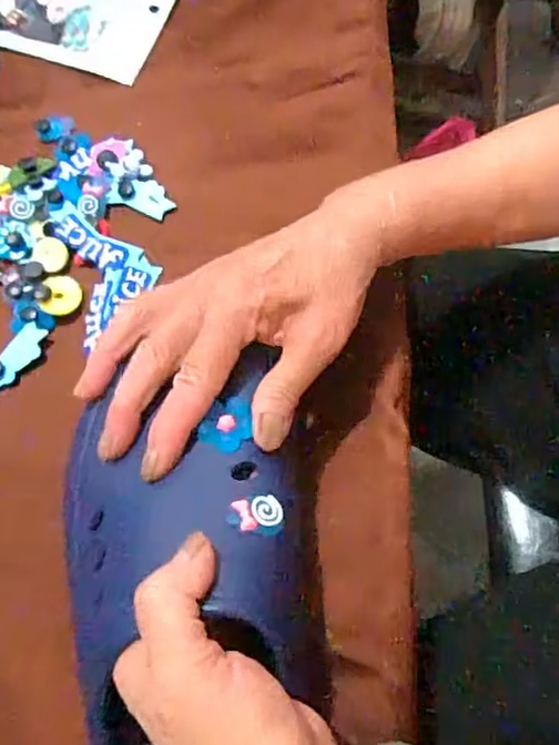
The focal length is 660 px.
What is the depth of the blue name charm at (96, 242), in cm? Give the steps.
Edges: (51, 211), (132, 263)
Physical span ≈ 5.8 cm
Span in pixels = √((132 - 51)² + (263 - 211)²) = 96 px
Depth = focal length · physical span / span in pixels = 660 · 5.8 / 96 = 39.9 cm
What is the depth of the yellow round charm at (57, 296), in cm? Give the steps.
Edges: (36, 296), (83, 296)
Physical span ≈ 2.7 cm
Span in pixels = 83 - 36 = 47 px
Depth = focal length · physical span / span in pixels = 660 · 2.7 / 47 = 37.9 cm
